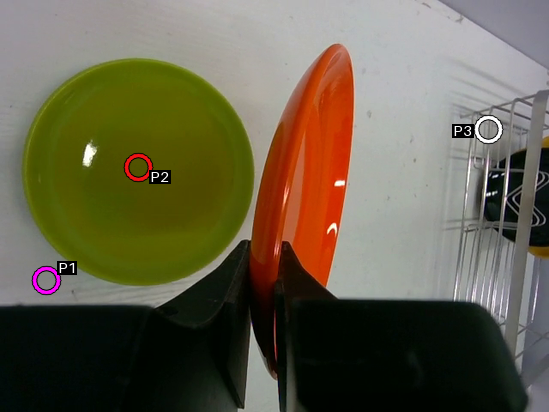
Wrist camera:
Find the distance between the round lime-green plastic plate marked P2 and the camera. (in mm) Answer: 223 millimetres
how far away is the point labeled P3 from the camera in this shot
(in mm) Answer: 513 millimetres
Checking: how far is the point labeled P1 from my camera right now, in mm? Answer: 205 millimetres
